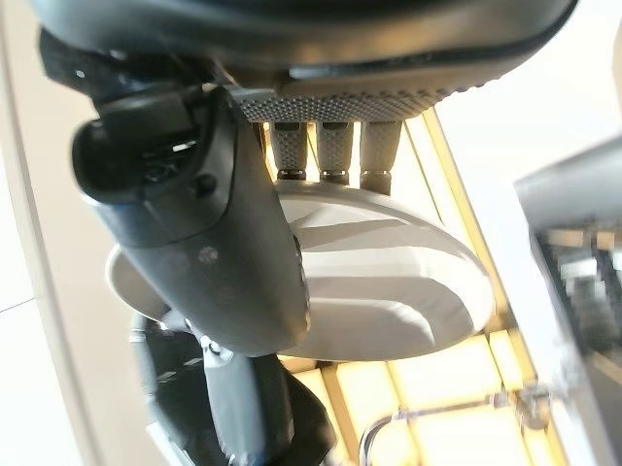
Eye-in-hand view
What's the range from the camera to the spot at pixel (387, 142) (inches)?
4.5 in

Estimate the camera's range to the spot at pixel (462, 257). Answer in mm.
133 mm

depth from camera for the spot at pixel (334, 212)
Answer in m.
0.114 m

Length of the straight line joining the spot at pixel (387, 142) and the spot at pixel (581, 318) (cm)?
49.6 cm

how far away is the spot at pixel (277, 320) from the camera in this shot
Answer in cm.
9.1 cm

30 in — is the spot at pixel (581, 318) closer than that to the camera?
yes

